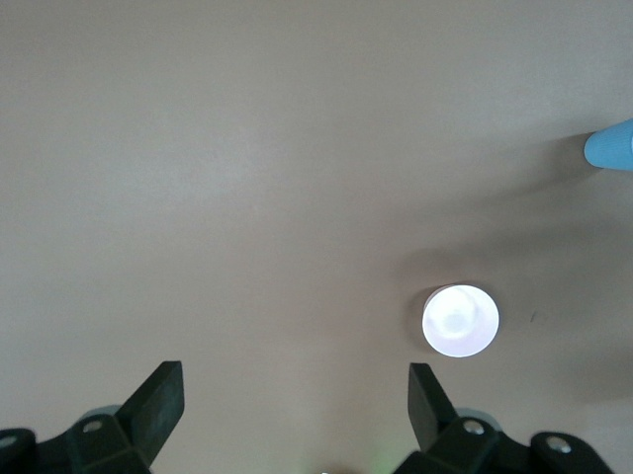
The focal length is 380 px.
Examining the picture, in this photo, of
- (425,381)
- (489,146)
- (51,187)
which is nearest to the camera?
(425,381)

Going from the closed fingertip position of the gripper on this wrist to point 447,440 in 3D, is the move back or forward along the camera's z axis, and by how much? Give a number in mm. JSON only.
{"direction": "back", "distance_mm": 63}

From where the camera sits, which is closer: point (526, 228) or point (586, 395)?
point (526, 228)

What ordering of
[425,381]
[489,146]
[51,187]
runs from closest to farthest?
[425,381], [489,146], [51,187]

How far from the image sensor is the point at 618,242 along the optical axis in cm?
60.3

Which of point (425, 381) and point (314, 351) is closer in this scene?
point (425, 381)

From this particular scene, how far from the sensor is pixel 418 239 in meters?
0.616

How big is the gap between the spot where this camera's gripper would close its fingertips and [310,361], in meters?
0.518

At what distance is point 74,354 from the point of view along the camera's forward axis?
67.9 cm

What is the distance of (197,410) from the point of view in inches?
27.06

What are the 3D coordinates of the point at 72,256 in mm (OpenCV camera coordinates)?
(-420, 26, 647)

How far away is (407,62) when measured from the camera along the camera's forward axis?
570mm

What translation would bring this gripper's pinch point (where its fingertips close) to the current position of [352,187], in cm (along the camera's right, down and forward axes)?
(6.2, -14.8, 44.2)

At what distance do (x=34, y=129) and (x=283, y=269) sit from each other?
460 mm

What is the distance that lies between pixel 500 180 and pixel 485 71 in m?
0.164

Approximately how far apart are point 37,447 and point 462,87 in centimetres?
62.3

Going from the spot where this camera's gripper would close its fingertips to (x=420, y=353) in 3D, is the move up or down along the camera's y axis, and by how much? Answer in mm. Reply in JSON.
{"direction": "down", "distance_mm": 128}

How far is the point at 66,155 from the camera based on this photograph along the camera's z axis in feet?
2.026

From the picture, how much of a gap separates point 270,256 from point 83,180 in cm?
33.1

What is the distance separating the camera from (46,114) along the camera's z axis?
607 millimetres

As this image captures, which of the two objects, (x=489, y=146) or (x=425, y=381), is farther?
(x=489, y=146)

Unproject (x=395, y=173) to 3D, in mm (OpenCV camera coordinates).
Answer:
(118, -106, 599)

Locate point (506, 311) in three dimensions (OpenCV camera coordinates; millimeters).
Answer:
(310, 117, 631)

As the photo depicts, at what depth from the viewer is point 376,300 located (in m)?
0.637

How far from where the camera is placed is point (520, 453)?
0.332 ft

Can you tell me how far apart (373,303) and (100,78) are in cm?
56.3

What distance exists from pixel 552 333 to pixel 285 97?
0.581 metres
